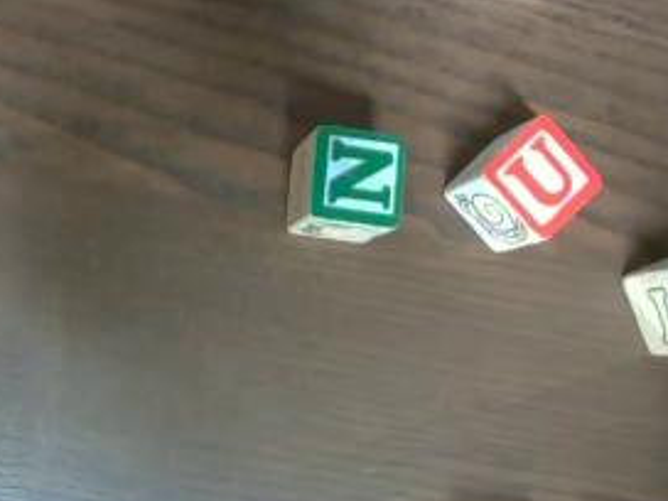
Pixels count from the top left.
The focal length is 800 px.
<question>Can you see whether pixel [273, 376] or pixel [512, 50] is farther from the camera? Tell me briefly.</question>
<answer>Pixel [512, 50] is farther.</answer>
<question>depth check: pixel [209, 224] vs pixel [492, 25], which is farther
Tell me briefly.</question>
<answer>Pixel [492, 25] is deeper.</answer>
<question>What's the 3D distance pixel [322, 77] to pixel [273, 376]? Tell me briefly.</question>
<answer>approx 105 mm</answer>
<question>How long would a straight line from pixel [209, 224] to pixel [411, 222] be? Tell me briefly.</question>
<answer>Best guess: 71 mm.</answer>
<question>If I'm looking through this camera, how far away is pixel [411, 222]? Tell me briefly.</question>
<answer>I'd estimate 288 mm.</answer>
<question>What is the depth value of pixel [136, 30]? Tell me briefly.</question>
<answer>About 268 mm from the camera.</answer>
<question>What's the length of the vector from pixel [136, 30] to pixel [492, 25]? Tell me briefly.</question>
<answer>About 128 mm.</answer>
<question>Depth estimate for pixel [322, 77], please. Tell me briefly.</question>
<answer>Depth: 285 mm.</answer>
